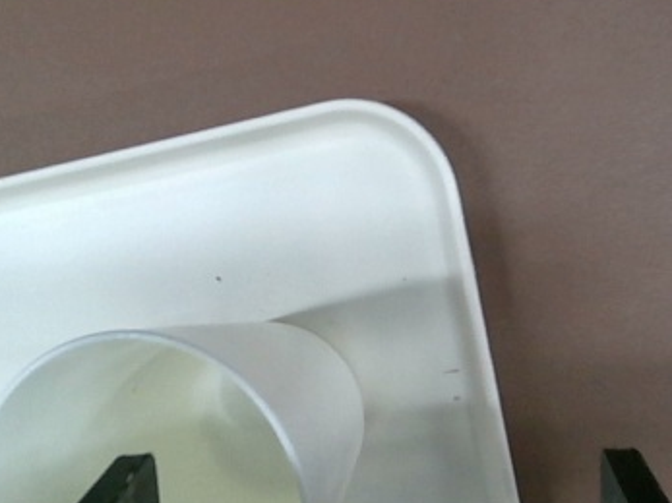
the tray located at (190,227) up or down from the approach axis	up
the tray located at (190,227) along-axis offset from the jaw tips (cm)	8
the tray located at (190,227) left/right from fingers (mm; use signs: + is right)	-64
